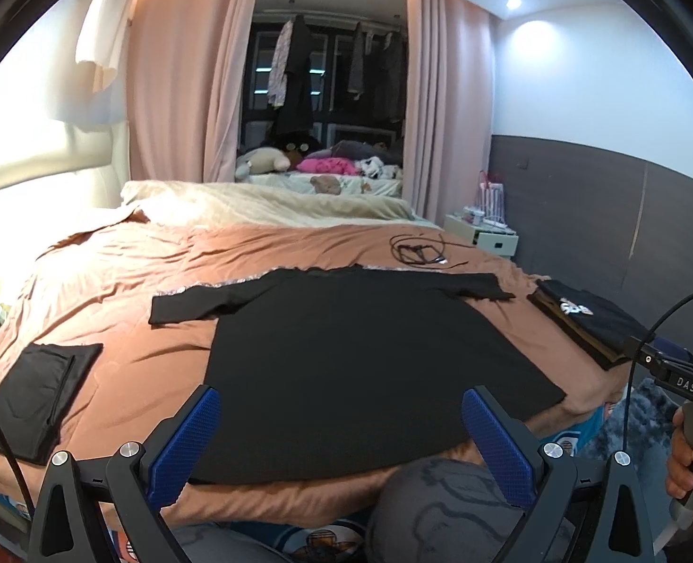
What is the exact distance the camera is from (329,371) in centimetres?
42.0

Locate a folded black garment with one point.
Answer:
(35, 395)

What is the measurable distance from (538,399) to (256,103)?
9.128ft

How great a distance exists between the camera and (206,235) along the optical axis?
3.331 ft

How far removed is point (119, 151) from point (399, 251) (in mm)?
1649

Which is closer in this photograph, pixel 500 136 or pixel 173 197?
pixel 173 197

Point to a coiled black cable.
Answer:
(420, 251)

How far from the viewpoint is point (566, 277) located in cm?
139.6

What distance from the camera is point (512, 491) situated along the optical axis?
0.195ft

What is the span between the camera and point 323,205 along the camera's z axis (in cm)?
139.2

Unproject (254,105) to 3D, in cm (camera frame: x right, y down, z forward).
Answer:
(-80.9, -160.1, 217.2)

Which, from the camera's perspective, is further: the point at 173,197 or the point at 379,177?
the point at 379,177

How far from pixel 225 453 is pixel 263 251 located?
0.73 meters

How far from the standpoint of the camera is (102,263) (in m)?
0.63

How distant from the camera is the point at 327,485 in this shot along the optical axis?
0.25 meters

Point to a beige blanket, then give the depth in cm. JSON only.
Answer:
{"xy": [266, 201], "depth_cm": 129.3}

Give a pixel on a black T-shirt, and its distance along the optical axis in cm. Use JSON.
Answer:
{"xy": [361, 352], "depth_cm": 47.4}

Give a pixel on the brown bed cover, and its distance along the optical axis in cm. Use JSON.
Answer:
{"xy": [124, 295], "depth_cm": 59.8}

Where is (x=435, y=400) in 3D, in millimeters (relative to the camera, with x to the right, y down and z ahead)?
(125, 165, 367)

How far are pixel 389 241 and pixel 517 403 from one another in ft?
2.64

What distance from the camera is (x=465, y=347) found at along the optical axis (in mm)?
495
